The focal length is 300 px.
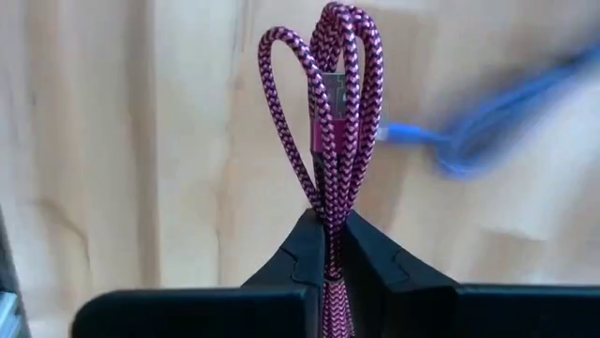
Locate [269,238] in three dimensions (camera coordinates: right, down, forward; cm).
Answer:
(-2.2, 4.2, 18.4)

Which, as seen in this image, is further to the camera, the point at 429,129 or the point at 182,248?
the point at 182,248

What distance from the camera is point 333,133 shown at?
85 mm

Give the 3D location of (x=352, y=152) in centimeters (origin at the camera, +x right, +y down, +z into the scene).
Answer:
(1.3, -0.5, 8.7)

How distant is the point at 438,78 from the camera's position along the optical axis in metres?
0.148

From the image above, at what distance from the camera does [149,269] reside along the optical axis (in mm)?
193

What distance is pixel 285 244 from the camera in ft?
0.253

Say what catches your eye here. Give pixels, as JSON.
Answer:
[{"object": "magenta braided cable", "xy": [334, 103]}]

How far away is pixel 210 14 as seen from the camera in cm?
13.7

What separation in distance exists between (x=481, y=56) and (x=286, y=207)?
0.413 feet

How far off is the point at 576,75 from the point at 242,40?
0.536 feet

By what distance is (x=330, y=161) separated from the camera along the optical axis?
0.284ft

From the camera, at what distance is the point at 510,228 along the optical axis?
18.2 centimetres

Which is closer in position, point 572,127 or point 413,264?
point 413,264

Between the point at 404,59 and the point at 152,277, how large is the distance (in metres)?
0.198

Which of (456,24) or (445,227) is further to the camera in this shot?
(445,227)

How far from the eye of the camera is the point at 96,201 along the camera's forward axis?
0.173m

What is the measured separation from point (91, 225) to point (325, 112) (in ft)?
0.565
